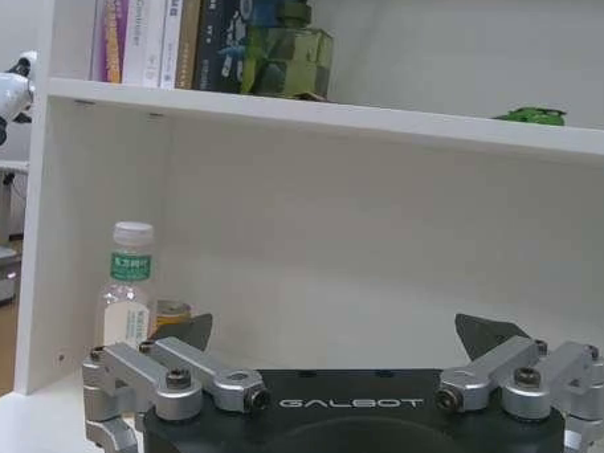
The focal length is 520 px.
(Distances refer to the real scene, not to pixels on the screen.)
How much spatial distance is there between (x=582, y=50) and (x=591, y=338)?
334mm

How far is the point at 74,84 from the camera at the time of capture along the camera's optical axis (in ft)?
1.692

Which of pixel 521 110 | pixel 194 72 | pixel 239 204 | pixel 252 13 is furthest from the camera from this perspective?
pixel 239 204

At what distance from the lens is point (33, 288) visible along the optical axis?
0.557 metres

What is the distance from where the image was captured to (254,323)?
741mm

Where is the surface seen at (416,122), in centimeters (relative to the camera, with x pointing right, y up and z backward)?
(9.2, 8.4, -41.6)

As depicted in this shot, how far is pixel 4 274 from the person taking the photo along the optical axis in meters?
2.820

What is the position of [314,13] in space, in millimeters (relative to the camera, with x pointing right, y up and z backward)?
(16, 281, -672)

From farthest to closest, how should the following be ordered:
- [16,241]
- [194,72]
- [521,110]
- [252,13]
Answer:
[16,241] → [252,13] → [194,72] → [521,110]

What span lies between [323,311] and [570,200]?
336mm

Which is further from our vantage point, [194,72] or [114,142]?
[114,142]

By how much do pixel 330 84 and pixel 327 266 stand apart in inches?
9.52

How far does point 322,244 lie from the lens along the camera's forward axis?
0.699m

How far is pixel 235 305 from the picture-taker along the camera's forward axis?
74.8 cm

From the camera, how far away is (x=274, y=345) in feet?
2.410

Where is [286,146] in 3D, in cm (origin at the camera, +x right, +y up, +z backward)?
(-2.1, 10.9, -70.1)

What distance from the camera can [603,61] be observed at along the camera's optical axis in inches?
22.59

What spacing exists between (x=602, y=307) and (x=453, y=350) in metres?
0.179

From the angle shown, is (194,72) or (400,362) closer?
(194,72)

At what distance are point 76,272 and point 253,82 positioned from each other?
304 millimetres

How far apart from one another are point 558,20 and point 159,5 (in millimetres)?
448

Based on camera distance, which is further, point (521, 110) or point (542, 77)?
point (542, 77)

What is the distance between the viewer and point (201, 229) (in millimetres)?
753
